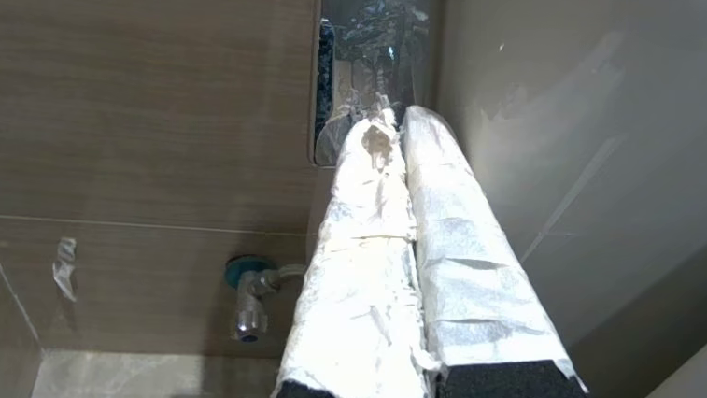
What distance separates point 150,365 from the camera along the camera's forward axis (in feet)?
2.408

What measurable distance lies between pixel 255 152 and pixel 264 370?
374 millimetres

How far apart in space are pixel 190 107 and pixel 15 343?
1.256ft

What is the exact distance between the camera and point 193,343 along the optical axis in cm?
72.2

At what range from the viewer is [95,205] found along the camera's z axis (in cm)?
51.4

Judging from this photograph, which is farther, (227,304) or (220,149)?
(227,304)

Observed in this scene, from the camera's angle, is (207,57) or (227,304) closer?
(207,57)

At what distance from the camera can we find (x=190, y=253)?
0.579 m

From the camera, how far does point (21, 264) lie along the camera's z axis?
579 mm

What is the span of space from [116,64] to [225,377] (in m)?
0.461

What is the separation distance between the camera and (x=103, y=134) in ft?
1.472

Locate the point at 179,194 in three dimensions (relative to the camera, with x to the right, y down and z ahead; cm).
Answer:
(-14.6, -0.4, 51.0)

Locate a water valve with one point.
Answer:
(251, 296)

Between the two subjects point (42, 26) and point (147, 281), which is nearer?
point (42, 26)

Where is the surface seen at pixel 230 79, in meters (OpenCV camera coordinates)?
(-0.085, -0.082, 0.414)

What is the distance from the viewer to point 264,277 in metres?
0.597

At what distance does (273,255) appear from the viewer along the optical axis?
59.0cm

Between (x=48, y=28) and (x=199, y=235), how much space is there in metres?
0.240
